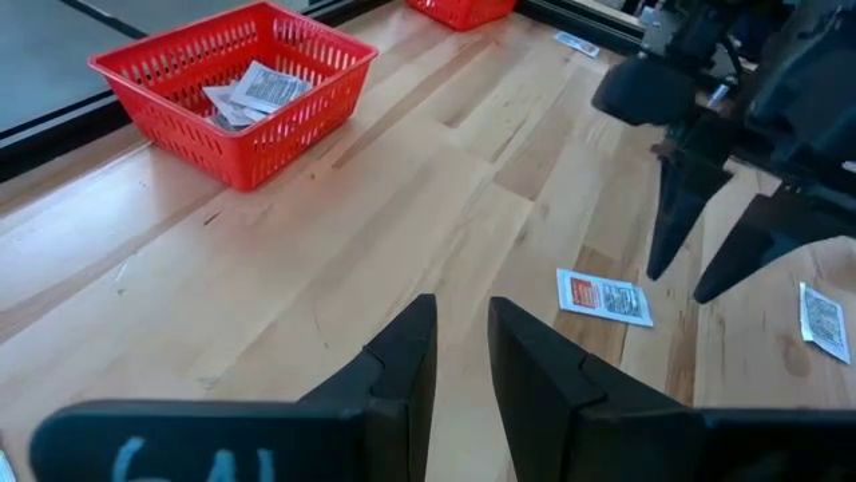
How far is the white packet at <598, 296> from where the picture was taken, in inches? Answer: Looks like 11.2 in.
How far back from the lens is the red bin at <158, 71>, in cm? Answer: 29.1 cm or so.
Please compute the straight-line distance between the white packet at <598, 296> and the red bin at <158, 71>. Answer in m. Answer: Best guess: 0.332 m.
